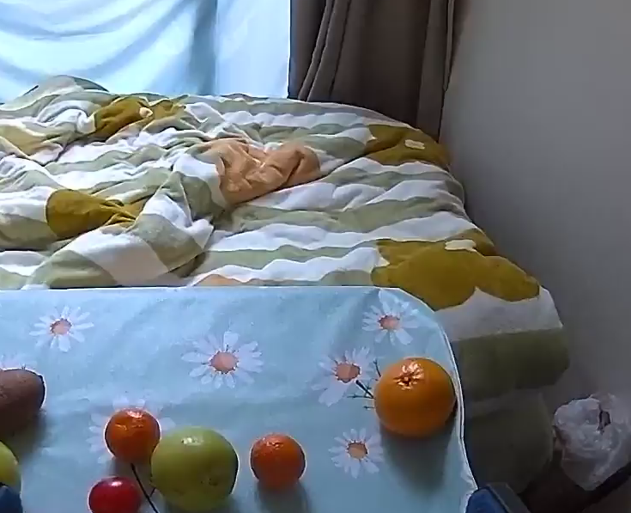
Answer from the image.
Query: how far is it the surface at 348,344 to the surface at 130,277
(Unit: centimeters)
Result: 37.7 centimeters
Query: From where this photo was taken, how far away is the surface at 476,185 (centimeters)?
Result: 126.4 centimeters
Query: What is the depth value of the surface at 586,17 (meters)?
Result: 0.791 meters
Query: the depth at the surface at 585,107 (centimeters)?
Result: 83.7 centimeters
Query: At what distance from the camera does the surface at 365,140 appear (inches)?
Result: 45.8 inches
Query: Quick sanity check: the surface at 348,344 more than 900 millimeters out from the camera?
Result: nope
